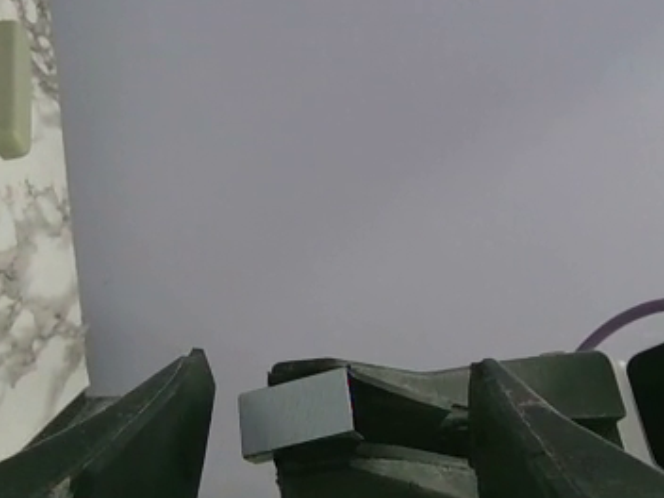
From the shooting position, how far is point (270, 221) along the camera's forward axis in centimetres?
74.0

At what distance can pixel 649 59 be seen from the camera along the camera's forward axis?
2.312ft

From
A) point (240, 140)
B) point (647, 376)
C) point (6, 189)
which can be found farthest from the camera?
point (240, 140)

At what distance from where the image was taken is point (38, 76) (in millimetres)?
644

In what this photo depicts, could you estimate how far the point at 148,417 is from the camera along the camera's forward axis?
10.8 centimetres

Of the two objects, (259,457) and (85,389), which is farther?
(85,389)

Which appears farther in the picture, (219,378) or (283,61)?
(219,378)

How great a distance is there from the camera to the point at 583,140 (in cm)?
71.9

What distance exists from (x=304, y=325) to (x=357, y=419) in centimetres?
61.3

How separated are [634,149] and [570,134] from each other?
66mm

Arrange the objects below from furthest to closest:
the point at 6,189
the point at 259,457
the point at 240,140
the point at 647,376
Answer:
the point at 240,140 > the point at 6,189 > the point at 647,376 > the point at 259,457

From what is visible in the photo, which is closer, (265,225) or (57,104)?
(57,104)

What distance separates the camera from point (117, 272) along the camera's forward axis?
74.6cm

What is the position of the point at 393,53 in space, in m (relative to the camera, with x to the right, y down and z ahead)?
(0.059, -0.187, 0.716)

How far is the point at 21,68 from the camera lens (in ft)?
1.658

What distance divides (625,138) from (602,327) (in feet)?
0.625

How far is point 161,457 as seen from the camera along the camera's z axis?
113mm

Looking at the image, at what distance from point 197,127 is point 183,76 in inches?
1.94

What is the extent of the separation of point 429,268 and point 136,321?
30.0 cm

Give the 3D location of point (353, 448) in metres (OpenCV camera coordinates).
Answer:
(0.004, 0.037, 0.137)

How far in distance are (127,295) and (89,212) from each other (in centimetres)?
8.9

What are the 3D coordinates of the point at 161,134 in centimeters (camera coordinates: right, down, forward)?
(-16.5, -11.0, 72.8)

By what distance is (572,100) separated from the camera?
71.4 cm
